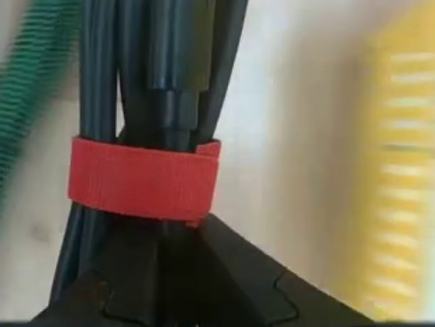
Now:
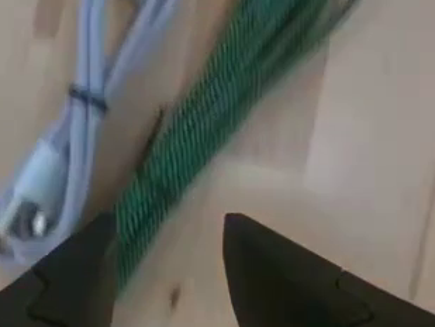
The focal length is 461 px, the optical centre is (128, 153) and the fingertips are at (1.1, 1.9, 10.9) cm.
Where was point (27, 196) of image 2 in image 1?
out of view
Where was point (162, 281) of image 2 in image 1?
[21, 222]
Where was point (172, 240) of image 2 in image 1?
[21, 182]
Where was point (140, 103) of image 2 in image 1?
out of view
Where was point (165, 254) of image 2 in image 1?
[19, 197]
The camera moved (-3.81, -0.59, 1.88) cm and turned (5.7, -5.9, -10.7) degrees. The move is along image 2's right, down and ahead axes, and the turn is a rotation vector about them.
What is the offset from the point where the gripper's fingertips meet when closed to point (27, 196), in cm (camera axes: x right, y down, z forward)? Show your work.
Same point in image 1: out of view, so can't triangulate
Depth by eye: about 14.0 cm
Right of the camera = (x - centre x) * depth / focal length = (27 - 128) * 14.0 / 461 = -3.1 cm
Down from the camera = (y - centre y) * depth / focal length = (196 - 153) * 14.0 / 461 = 1.3 cm
From the fingertips = (right, down, depth) - fingertips = (-3.1, 1.3, 14.0) - (1.1, 1.9, 10.9) = (-4.2, -0.6, 3.1) cm
Between the fingers? no
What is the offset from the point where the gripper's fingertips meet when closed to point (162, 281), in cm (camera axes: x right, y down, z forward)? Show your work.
Same point in image 1: (21, 222)
Lens distortion: small
With the camera's turn undone = (21, 222) rotated by (-5.7, 5.9, 10.7) degrees = (53, 251)
Shift in x = 53 - 162 = -109 px
Pixels from centre = 53 - 128 = -75 px
Depth = (focal length * move right - pixels from centre * move ahead) / shift = (461 * (-3.81) - (-75) * 1.88) / (-109) = (-1756.41 - (-141)) / (-109) = -1615.41 / (-109) = 14.8 cm
Right of the camera = (x - centre x) * depth / focal length = (162 - 128) * 14.8 / 461 = 1.1 cm
Down from the camera = (y - centre y) * depth / focal length = (281 - 153) * 14.8 / 461 = 4.1 cm
From the fingertips = (right, down, depth) - fingertips = (1.1, 4.1, 14.8) - (1.1, 1.9, 10.9) = (0.0, 2.2, 3.9) cm
Between the fingers? no
